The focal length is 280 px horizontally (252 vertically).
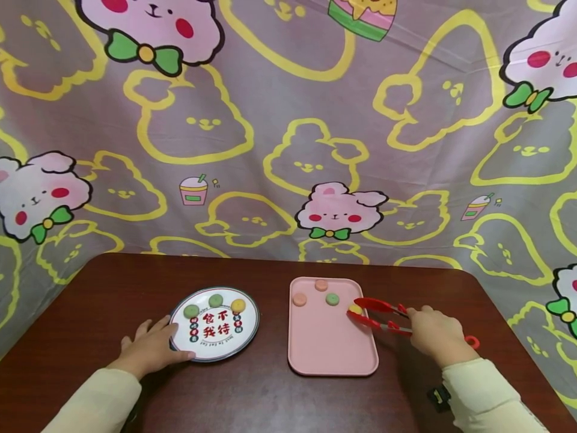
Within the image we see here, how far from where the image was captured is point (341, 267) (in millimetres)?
756

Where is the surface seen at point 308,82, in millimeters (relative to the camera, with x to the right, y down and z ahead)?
(32, -229, 437)

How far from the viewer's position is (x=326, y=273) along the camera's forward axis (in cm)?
73.6

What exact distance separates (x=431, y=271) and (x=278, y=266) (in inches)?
16.78

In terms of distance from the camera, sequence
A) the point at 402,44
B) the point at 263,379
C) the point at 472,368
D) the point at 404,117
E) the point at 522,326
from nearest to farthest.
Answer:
the point at 472,368
the point at 402,44
the point at 404,117
the point at 263,379
the point at 522,326

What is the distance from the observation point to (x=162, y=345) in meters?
0.47

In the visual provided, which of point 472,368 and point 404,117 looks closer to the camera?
point 472,368

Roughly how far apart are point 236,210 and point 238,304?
0.23 metres

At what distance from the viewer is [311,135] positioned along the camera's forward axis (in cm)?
50.8

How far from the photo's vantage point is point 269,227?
68.6 centimetres

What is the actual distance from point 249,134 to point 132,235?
439mm

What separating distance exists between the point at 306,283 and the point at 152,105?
1.669 ft

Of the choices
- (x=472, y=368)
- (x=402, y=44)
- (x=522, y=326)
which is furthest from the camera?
(x=522, y=326)

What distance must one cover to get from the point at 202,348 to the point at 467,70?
694 millimetres

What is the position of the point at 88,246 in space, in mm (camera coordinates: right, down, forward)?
(-484, 81, 711)

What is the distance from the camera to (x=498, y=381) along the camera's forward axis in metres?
0.34

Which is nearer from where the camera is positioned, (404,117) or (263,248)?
(404,117)

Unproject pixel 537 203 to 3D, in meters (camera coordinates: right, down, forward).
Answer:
(0.485, -0.028, 0.530)

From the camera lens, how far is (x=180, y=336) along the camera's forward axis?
0.56 m

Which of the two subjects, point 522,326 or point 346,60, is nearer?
point 346,60

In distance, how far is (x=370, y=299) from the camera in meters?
0.60

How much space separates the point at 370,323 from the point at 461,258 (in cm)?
36.0

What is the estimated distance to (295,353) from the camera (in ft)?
1.76
